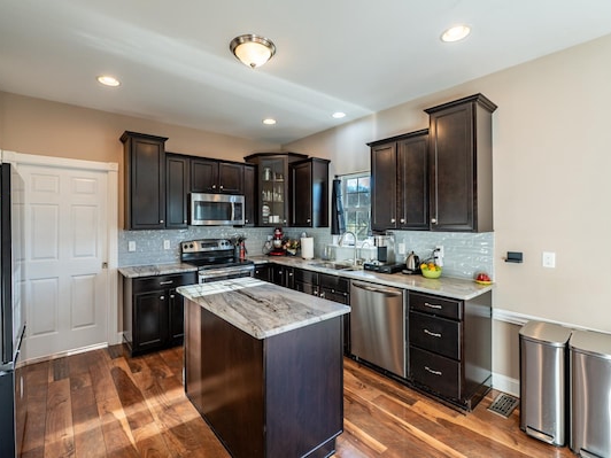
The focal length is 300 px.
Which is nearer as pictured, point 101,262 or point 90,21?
point 90,21

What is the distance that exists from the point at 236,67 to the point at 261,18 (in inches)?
27.2

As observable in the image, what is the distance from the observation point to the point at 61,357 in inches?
128

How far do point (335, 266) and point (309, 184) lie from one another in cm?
126

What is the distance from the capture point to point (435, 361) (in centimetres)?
265

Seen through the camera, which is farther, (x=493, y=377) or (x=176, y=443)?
(x=493, y=377)

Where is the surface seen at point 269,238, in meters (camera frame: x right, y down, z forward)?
(-0.63, 0.15, 5.10)

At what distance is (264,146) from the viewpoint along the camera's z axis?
5.17 metres

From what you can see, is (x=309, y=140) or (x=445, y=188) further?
(x=309, y=140)

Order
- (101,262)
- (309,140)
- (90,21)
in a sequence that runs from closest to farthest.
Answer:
(90,21) < (101,262) < (309,140)

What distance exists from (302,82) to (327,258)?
2409 mm

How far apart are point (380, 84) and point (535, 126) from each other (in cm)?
137

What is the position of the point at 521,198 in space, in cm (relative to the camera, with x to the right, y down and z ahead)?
(186, -27, 274)

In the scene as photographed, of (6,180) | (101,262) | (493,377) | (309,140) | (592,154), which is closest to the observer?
(6,180)

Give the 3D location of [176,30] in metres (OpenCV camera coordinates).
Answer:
(-0.92, -1.41, 2.11)

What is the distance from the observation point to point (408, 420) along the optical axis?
7.80 feet

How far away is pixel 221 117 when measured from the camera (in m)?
3.86

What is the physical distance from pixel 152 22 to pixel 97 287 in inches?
117

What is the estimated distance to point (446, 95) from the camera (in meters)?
3.19

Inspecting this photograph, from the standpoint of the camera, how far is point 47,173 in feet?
10.4

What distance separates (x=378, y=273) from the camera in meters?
3.36

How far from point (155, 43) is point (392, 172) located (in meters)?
2.49

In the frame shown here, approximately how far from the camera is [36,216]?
3.11m
